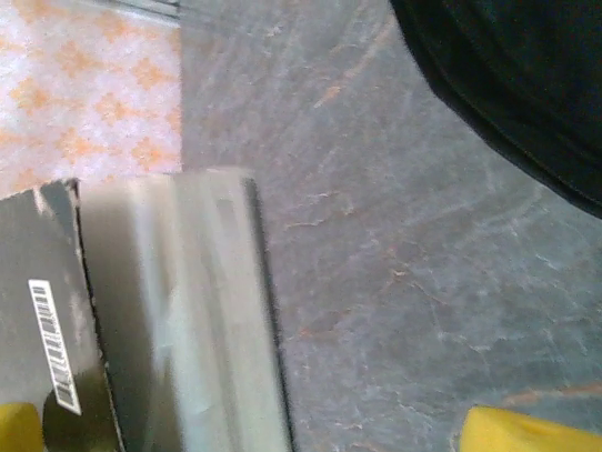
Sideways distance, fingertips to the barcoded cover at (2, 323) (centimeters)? 5.7 cm to the left.
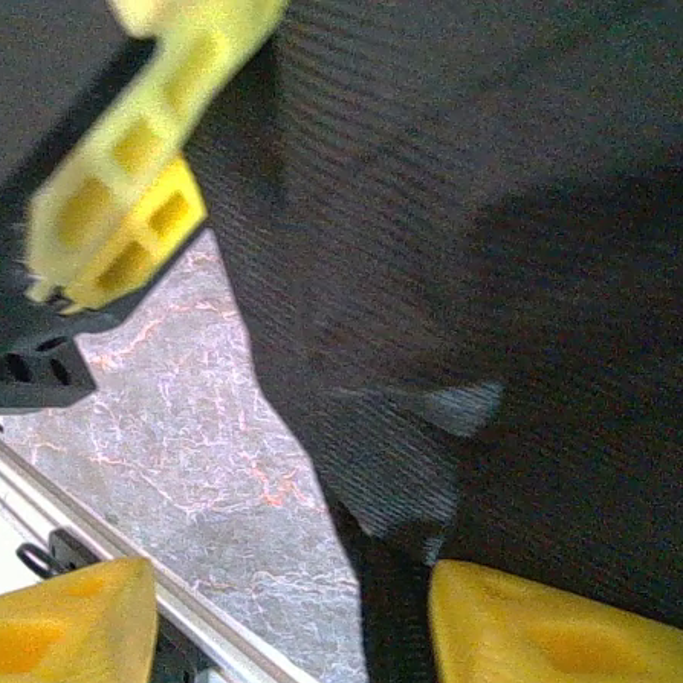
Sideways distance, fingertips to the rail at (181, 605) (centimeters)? 7.3 cm to the left.
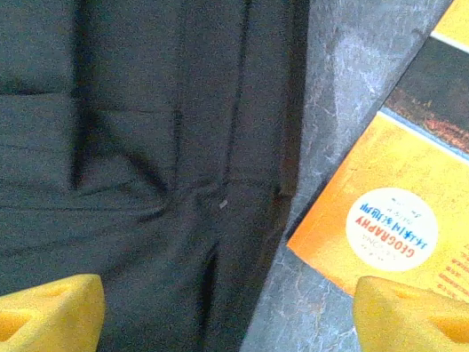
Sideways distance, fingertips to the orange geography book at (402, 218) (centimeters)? 10.2 cm to the right.
